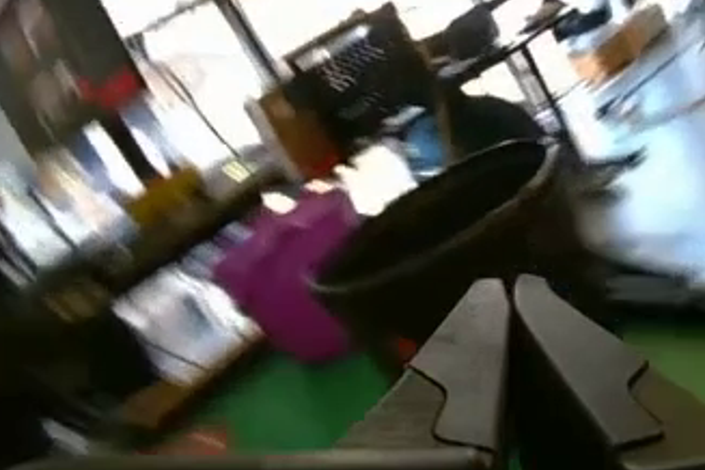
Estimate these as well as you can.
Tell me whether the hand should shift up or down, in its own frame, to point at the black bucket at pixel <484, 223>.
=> Down
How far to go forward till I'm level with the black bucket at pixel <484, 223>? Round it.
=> Approximately 24 centimetres
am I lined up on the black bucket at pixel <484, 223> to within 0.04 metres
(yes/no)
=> No
